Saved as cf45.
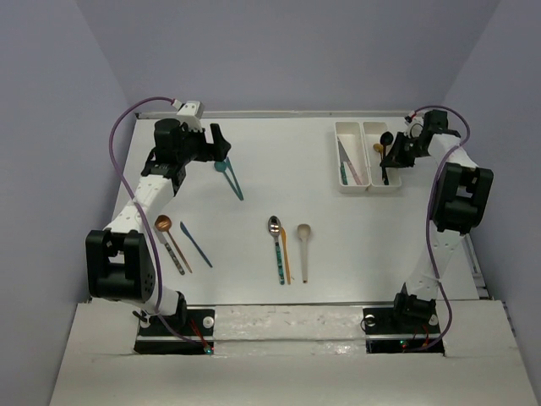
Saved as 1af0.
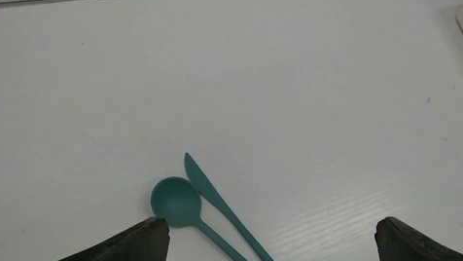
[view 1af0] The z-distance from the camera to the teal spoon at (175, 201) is 326 millimeters.
